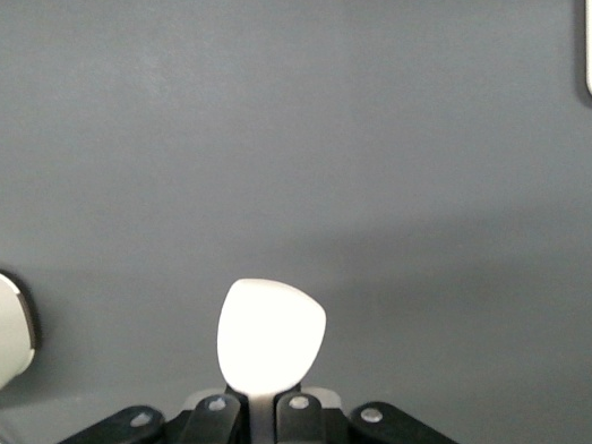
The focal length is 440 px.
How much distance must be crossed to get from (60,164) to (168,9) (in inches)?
8.09

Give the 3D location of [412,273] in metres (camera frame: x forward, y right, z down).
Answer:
(0.529, 0.141, 0.062)

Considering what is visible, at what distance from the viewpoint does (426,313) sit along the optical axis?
540 millimetres

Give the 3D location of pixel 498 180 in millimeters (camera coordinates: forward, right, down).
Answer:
(512, 238, -48)

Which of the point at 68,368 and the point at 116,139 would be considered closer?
the point at 116,139

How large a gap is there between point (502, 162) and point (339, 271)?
0.229 meters

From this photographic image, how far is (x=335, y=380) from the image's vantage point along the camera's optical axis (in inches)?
21.71

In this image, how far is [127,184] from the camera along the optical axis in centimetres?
49.3

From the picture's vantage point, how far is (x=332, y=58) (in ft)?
1.567

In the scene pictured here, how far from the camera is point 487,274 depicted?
0.534 meters

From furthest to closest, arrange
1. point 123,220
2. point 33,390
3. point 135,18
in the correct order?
point 33,390 → point 123,220 → point 135,18

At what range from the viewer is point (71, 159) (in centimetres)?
48.5

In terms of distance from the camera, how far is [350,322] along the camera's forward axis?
0.537m

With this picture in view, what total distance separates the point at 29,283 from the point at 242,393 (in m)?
0.481

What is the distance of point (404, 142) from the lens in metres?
0.499

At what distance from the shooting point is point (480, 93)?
1.614ft

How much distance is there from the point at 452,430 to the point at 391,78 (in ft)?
1.493

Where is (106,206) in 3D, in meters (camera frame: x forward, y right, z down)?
(0.497, -0.214, -0.017)

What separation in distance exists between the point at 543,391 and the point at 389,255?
0.934 ft

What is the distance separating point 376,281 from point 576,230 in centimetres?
25.2

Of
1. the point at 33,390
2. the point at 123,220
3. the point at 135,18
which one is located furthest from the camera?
the point at 33,390

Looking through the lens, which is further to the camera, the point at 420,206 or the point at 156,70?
the point at 420,206
